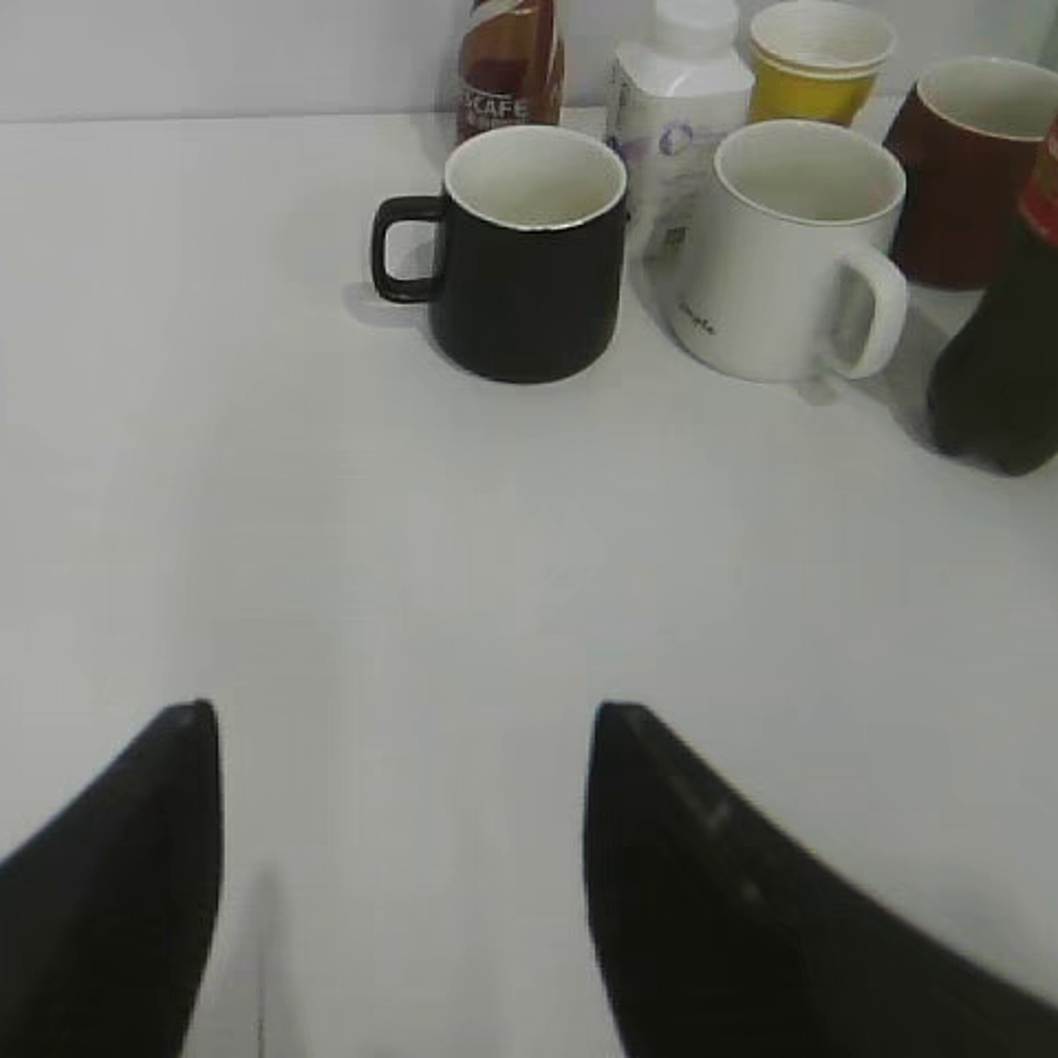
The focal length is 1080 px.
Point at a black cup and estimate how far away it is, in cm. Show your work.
Location: (523, 252)
Opposite edges: (487, 380), (506, 127)
Size in the image = sqrt((506 - 487)^2 + (380 - 127)^2) = 254 px
Real size ≈ 11.7 cm
Distance = focal length * real size / size in the image = 1080 * 11.7 / 254 = 49.7 cm
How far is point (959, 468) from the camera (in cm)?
46.0
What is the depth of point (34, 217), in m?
0.607
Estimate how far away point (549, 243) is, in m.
0.452
